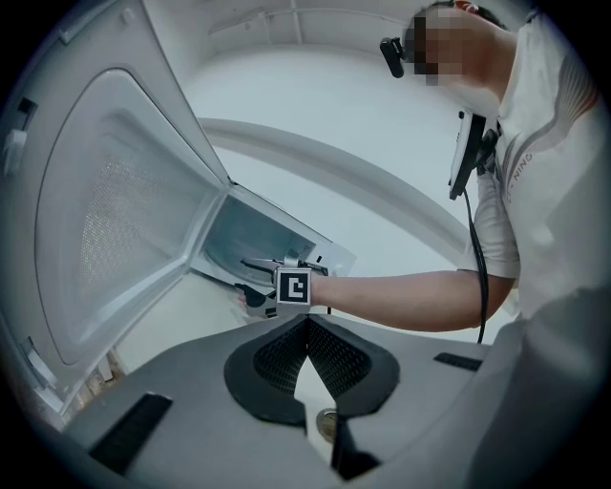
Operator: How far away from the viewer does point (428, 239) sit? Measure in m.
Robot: 0.698 meters
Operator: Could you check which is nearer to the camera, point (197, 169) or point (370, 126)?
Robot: point (197, 169)
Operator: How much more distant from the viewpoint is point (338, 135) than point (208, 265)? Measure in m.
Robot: 0.316 meters
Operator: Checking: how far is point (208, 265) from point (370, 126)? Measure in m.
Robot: 0.977 meters
